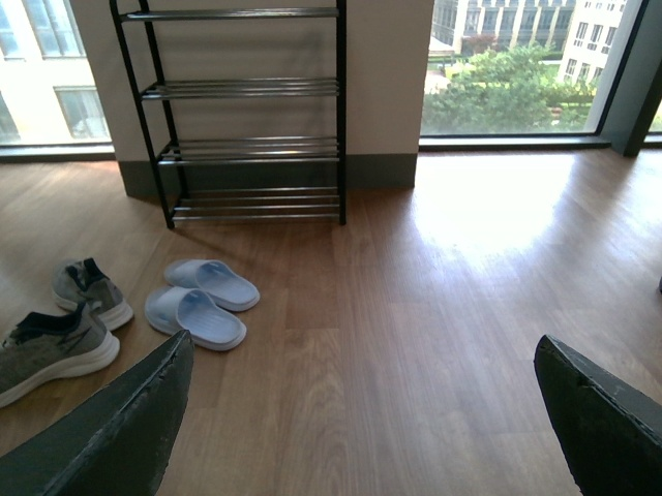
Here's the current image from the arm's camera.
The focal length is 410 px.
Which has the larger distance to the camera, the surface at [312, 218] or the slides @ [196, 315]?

That's the surface at [312, 218].

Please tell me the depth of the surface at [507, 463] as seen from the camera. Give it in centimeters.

That's 59.4 centimeters.

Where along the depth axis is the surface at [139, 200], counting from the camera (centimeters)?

Its depth is about 126.1 centimeters.

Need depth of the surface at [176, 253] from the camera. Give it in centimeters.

102.3 centimeters from the camera.

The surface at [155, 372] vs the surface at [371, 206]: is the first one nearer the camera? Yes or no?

yes

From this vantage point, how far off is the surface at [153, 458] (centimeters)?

Roughly 8.0 centimeters.

